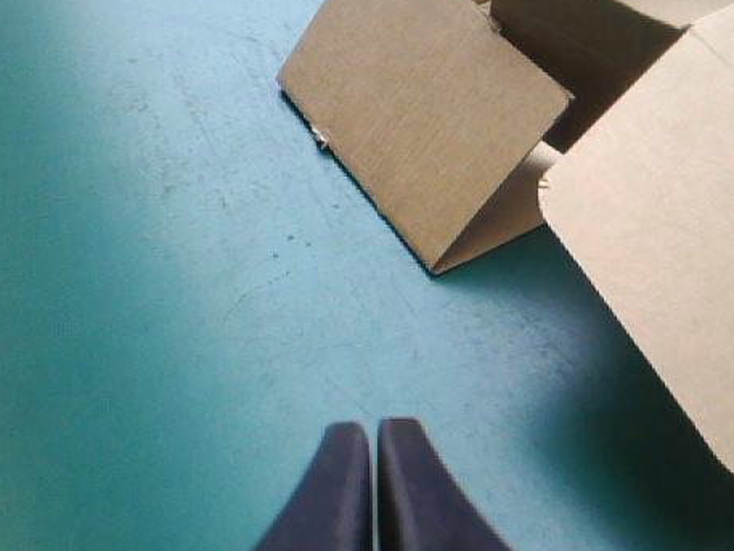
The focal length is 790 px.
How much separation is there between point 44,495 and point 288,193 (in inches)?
7.22

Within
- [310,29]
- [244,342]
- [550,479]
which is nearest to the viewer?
[550,479]

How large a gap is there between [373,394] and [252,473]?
0.057 meters

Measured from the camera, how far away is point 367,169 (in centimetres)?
40.5

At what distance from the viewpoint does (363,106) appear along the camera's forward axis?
1.361 ft

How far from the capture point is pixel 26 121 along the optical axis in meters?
0.469

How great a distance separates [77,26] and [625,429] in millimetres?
434

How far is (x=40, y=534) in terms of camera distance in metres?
0.299

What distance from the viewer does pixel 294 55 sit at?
461 millimetres

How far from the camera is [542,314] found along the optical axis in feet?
1.141

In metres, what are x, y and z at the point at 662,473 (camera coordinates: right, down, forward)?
(0.109, 0.073, 0.297)

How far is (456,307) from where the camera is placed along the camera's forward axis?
353mm

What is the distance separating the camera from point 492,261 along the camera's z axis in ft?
1.215

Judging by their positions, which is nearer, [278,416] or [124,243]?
[278,416]

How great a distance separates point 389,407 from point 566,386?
7.2 cm

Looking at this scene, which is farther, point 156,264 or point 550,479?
point 156,264

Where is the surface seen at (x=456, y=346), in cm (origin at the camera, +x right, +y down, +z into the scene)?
(3.8, 3.0, 34.0)

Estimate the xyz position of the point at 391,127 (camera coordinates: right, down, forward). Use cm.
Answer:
(1.2, -7.5, 39.9)

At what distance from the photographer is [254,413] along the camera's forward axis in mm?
326

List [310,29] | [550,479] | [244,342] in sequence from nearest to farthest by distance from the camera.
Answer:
[550,479] < [244,342] < [310,29]

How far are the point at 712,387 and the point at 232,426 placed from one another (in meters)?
0.183

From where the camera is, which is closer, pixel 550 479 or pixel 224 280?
pixel 550 479

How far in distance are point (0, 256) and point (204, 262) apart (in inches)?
4.11
